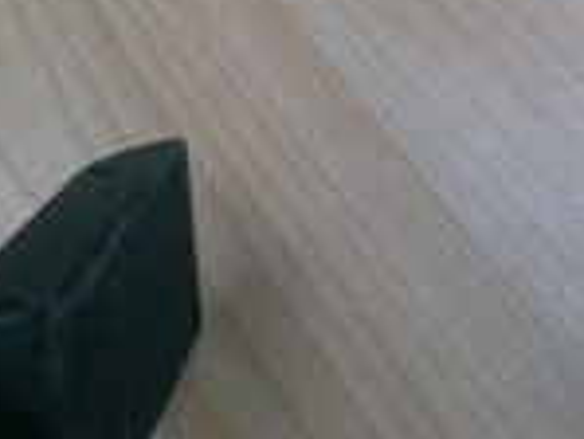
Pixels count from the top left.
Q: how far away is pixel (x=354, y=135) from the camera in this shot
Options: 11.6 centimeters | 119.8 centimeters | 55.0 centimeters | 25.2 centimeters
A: 11.6 centimeters
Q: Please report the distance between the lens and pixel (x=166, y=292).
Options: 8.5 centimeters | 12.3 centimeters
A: 8.5 centimeters
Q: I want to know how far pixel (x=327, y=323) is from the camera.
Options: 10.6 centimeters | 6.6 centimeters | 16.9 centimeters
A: 10.6 centimeters
